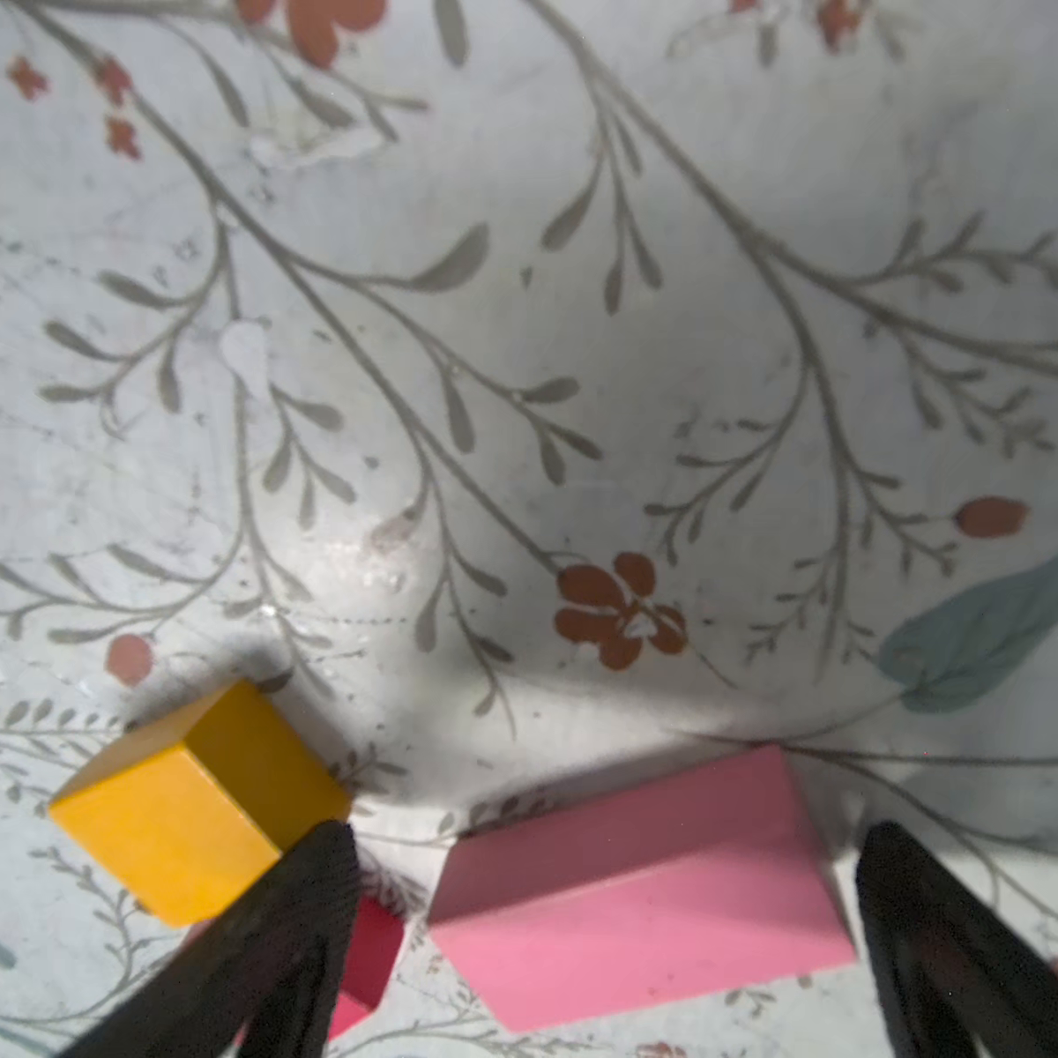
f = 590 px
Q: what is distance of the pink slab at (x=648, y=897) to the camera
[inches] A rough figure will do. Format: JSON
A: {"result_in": 3}
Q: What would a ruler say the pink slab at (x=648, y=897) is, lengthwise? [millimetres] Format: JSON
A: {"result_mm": 60}
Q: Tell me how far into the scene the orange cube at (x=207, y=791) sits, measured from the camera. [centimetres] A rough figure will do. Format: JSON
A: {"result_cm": 8}
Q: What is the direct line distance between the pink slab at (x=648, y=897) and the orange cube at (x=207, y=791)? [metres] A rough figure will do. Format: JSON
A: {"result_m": 0.06}
